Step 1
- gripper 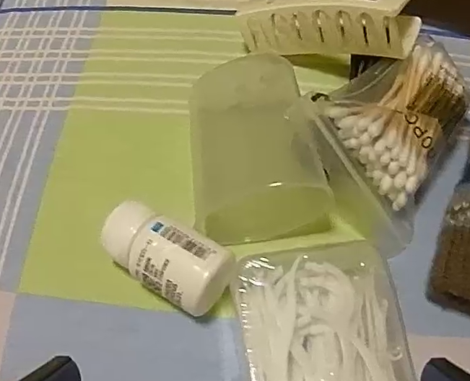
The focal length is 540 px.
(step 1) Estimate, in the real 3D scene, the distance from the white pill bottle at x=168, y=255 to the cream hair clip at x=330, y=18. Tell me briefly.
roughly 13.3 centimetres
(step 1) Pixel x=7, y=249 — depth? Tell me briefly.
About 21.9 centimetres.
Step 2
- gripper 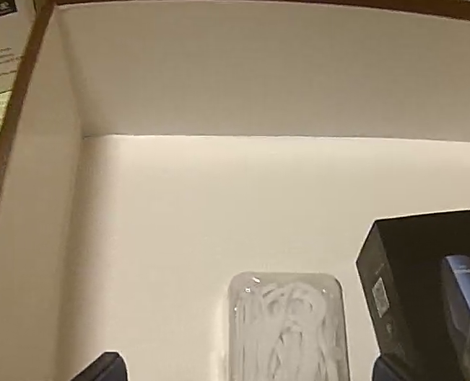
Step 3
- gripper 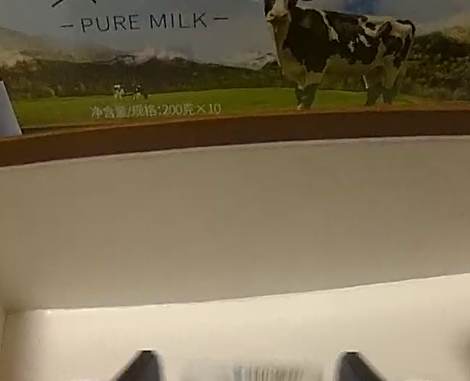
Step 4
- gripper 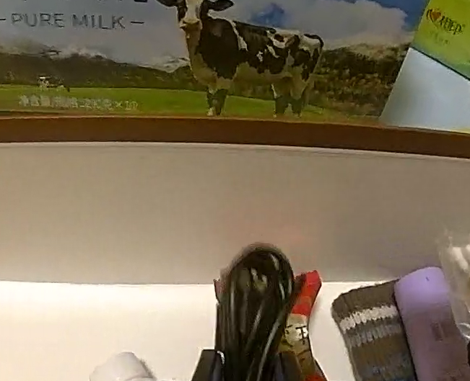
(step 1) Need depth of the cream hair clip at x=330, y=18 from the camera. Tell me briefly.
Depth: 23.9 centimetres.
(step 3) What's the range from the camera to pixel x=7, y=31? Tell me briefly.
Depth: 25.0 centimetres.
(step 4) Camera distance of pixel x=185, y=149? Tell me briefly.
Approximately 19.9 centimetres.
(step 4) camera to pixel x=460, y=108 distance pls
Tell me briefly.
It's 40.4 centimetres away.
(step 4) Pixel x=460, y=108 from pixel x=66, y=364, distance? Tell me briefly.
roughly 34.4 centimetres
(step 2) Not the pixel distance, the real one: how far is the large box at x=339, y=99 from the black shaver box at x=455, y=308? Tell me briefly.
About 14.5 centimetres.
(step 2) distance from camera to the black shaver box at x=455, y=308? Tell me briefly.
Approximately 23.5 centimetres.
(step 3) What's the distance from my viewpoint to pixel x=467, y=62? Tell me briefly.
The depth is 27.3 centimetres.
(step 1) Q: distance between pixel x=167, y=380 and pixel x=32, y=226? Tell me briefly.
Close to 9.1 centimetres.
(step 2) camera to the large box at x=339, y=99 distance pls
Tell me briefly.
Looks like 32.0 centimetres.
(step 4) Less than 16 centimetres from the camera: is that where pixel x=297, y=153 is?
nope
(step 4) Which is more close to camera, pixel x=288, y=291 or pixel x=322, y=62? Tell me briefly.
Pixel x=288, y=291, by the look of it.
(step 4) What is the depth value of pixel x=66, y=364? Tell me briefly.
24.3 centimetres or so.
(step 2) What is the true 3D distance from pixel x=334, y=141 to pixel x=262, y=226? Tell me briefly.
About 8.2 centimetres, straight-line.
